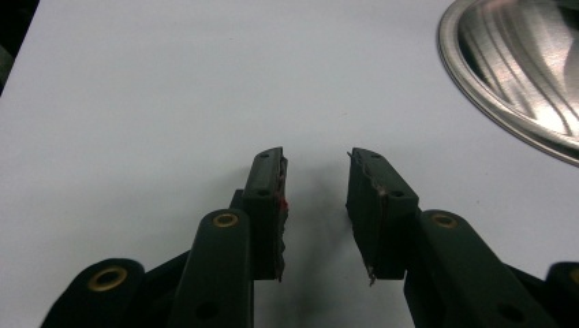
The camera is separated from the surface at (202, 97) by 5.7 in.
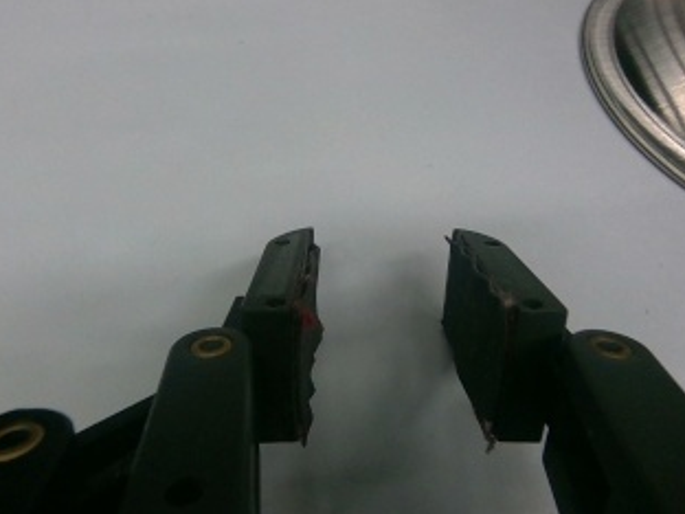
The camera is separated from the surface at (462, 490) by 3.7 in.
